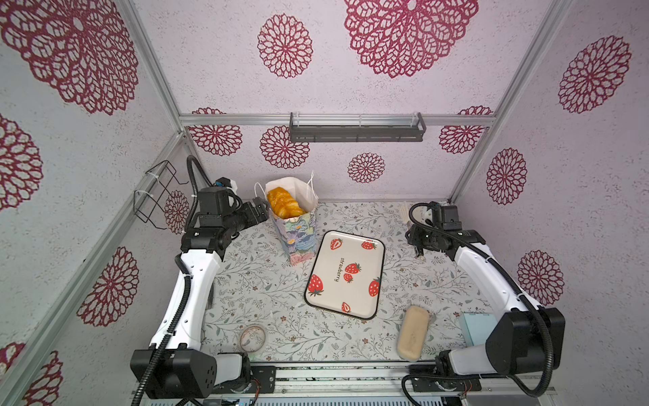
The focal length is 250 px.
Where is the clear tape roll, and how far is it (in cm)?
(254, 336), 84.3 cm
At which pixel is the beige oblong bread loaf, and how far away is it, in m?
(414, 323), 0.838 m
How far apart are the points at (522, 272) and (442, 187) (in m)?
0.520
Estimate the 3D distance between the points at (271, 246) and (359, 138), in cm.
56.1
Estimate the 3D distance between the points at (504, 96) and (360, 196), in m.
0.665
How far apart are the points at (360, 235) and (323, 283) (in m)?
0.284
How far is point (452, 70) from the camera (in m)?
0.835
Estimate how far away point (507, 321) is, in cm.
43.0
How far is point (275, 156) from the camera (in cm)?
109.6
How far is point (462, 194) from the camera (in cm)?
121.3
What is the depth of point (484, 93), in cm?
89.6
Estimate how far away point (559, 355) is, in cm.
43.2
